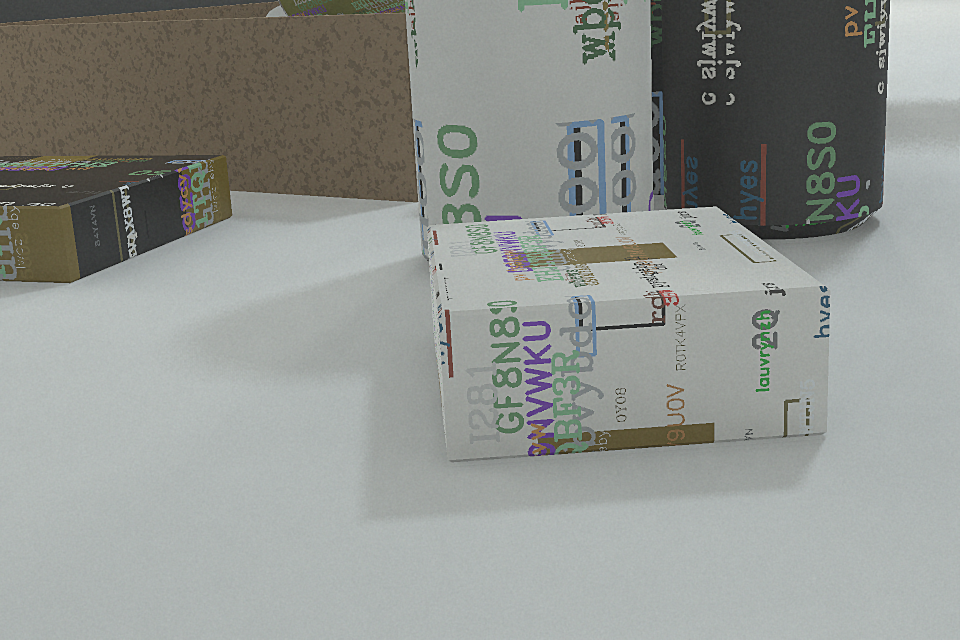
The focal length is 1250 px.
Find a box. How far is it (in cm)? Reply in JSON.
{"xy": [622, 334], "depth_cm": 23.4}
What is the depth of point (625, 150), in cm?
36.5
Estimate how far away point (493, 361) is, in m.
0.233
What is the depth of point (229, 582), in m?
0.196
